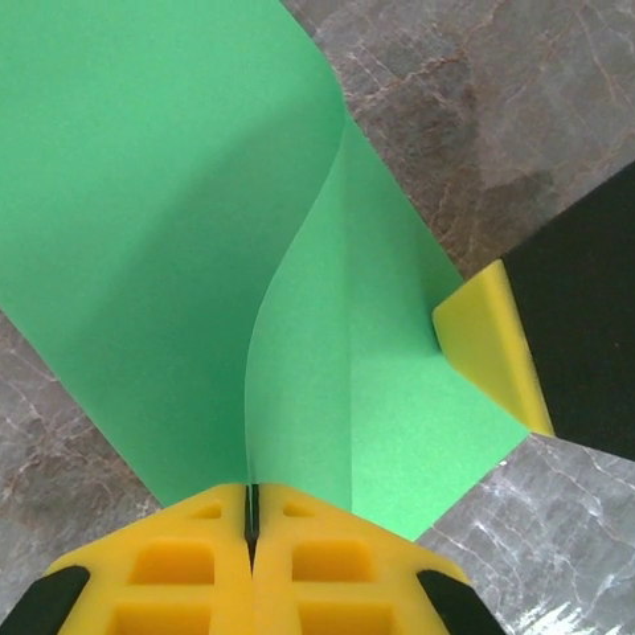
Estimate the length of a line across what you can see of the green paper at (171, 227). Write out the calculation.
Actual size ≈ 9.6 cm
Edges: (33, 343), (338, 89)
Apparent size = √((338 − 33)² + (343 − 89)²) = 397 px
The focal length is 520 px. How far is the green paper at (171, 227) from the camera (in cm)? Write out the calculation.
Depth = focal length × actual size / apparent size = 520 × 9.6 / 397 = 12.6 cm
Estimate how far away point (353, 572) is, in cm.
7.1
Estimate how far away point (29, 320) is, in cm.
11.6
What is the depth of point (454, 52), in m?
0.136
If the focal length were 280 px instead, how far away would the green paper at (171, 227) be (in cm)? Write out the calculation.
Depth = focal length × actual size / apparent size = 280 × 9.6 / 397 = 6.8 cm
